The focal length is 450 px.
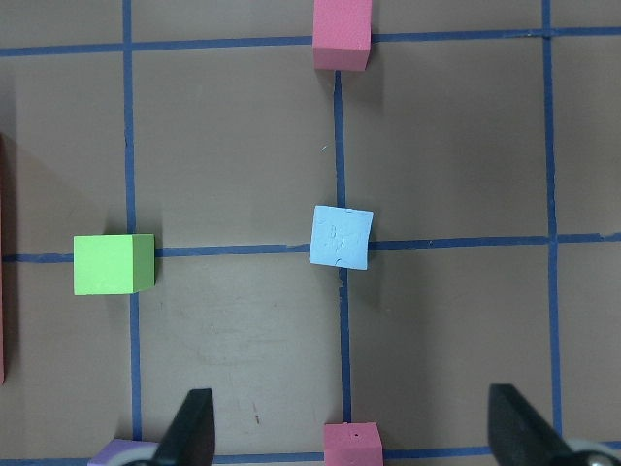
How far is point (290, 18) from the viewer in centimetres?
52.0

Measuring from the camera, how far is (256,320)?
0.518 m

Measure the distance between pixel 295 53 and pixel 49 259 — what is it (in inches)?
14.59

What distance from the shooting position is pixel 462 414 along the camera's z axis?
1.691 feet

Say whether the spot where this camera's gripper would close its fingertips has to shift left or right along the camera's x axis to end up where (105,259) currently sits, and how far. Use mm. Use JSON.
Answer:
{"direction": "left", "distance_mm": 224}

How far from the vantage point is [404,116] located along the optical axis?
518 millimetres

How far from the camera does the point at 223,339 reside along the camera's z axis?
51.8 cm

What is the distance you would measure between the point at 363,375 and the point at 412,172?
24.0 cm

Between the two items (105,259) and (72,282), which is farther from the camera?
(72,282)

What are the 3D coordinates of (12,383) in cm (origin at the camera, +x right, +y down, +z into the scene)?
(-34.8, 17.2, 51.8)

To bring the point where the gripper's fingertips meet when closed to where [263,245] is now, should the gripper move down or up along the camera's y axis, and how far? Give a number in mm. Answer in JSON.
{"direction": "up", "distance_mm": 46}

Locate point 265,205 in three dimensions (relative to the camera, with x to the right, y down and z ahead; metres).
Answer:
(-0.055, -0.034, 0.519)

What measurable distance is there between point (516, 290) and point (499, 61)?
26.4cm

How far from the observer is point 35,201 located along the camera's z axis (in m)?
0.519

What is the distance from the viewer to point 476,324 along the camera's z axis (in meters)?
0.516

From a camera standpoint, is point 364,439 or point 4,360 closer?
point 364,439

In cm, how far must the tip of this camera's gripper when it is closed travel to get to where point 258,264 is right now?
36.7

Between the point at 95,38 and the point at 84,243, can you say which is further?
the point at 95,38

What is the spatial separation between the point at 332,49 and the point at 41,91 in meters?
0.340

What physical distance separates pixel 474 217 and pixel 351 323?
0.187 m

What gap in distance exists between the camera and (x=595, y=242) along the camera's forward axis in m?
0.516

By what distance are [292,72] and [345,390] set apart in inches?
14.63

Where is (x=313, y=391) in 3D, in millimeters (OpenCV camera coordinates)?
(1, 180, 517)

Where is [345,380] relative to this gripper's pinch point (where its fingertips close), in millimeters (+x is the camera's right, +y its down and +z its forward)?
(25, 109, 356)

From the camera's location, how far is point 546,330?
51.5 centimetres
